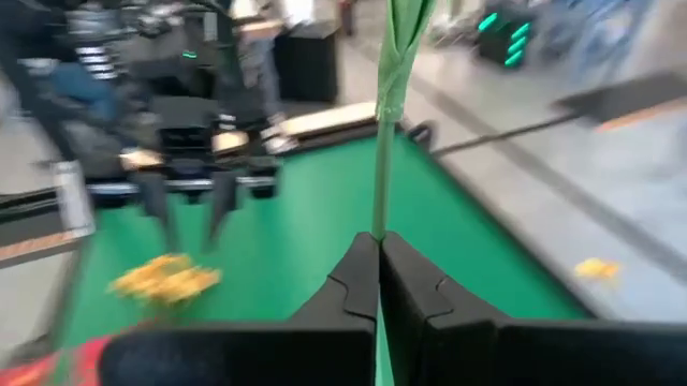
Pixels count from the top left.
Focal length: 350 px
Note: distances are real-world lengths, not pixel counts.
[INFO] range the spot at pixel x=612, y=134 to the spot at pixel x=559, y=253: 1.36 m
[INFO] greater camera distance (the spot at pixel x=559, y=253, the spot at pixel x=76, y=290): The spot at pixel x=559, y=253
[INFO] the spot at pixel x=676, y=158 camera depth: 2.16 m
